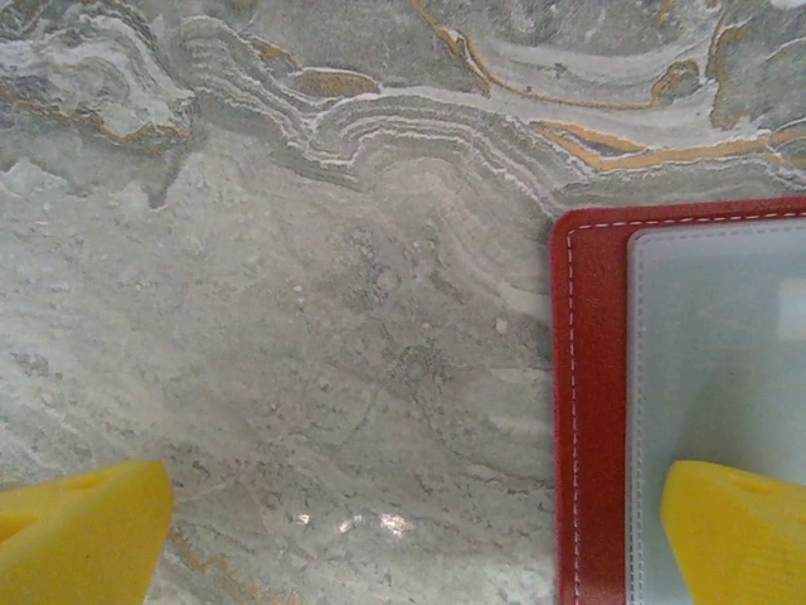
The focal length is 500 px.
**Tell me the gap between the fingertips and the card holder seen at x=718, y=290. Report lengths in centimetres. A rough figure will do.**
About 7 centimetres straight-line.

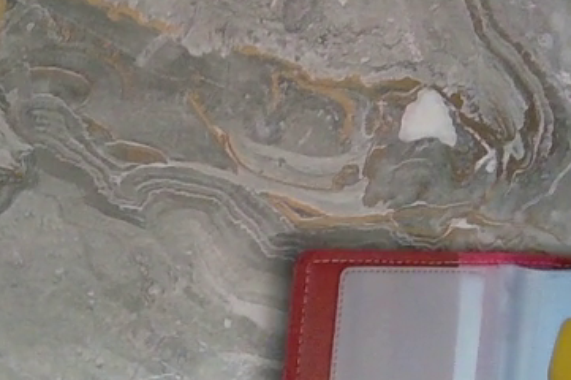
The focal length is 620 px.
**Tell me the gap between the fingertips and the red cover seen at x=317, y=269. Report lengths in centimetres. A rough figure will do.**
About 9 centimetres straight-line.

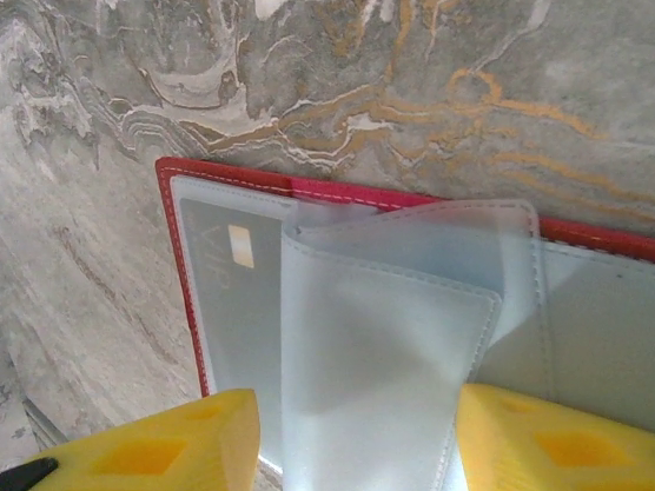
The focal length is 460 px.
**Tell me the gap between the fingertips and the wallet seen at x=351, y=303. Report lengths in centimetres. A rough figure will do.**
About 2 centimetres straight-line.

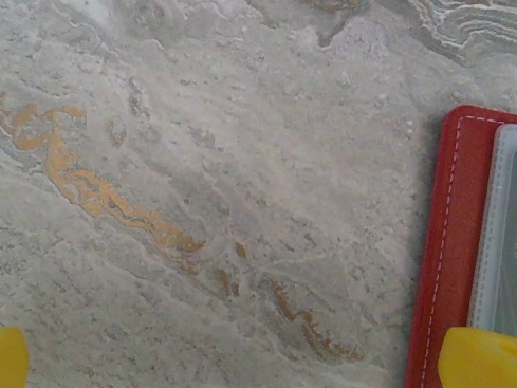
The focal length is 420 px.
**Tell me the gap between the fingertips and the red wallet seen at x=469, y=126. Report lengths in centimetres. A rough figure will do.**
About 9 centimetres straight-line.

